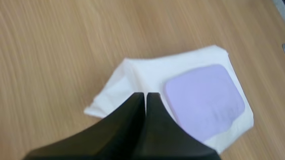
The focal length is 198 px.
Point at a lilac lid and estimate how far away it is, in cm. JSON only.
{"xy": [205, 99], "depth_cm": 20.8}
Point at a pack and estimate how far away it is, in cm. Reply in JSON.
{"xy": [137, 80], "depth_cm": 19.7}
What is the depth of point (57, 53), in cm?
22.3
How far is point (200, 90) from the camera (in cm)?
21.1
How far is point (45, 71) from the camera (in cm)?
21.0
